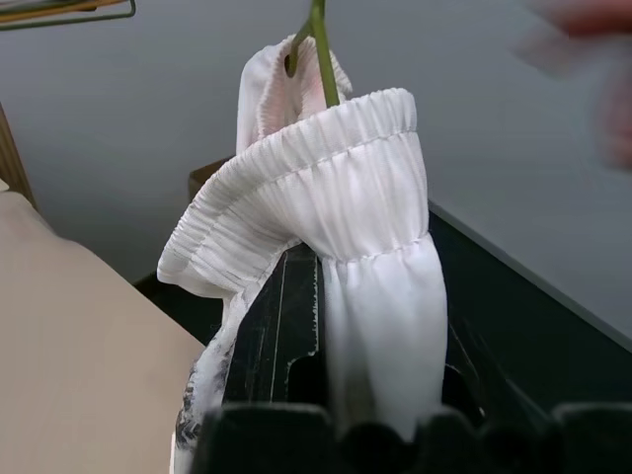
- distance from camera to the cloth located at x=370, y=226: 0.07 m
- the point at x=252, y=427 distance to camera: 0.05 m
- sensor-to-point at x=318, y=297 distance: 0.07 m
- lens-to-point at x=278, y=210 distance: 0.08 m
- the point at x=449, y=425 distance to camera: 0.06 m
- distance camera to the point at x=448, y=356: 0.06 m
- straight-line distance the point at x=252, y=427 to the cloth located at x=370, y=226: 0.04 m
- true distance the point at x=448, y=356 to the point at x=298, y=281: 0.03 m
